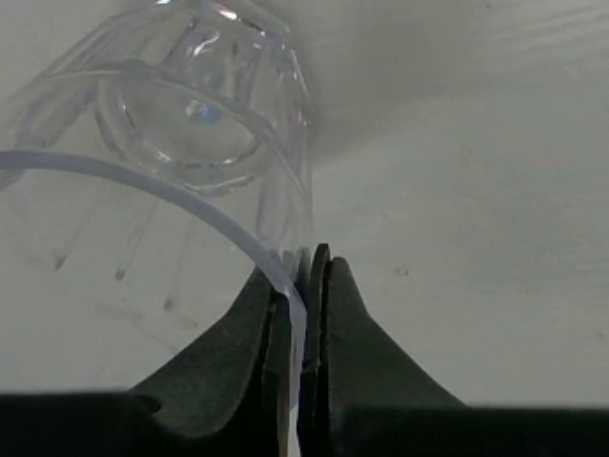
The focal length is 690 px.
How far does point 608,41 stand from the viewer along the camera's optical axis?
0.169m

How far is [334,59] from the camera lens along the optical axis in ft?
0.618

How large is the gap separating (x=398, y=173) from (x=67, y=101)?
0.103 meters

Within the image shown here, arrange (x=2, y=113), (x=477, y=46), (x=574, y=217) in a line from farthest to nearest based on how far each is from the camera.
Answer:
(x=2, y=113), (x=574, y=217), (x=477, y=46)

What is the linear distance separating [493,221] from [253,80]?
0.273ft

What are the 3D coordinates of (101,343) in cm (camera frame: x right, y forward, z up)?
(-8.0, 28.1, -4.5)

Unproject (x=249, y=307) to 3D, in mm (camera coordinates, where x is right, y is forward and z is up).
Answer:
(-9, 119, -13)

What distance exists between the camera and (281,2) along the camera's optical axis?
182mm

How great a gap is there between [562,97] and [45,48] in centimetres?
15.1

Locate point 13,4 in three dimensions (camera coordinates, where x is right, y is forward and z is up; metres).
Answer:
(-0.085, 0.200, 0.065)

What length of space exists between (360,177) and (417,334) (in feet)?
0.212

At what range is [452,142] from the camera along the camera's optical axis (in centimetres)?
19.5

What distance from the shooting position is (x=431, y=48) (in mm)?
181

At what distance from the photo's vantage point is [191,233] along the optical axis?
0.239 m

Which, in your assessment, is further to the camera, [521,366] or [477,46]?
[521,366]

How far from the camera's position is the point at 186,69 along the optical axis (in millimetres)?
196

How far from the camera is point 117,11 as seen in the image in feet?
0.637

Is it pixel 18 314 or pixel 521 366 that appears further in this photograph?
pixel 18 314

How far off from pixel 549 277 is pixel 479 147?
0.170 ft

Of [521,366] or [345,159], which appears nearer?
[345,159]

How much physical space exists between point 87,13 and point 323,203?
0.293 ft

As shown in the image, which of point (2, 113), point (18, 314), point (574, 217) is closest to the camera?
point (574, 217)

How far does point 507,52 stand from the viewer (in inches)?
6.96
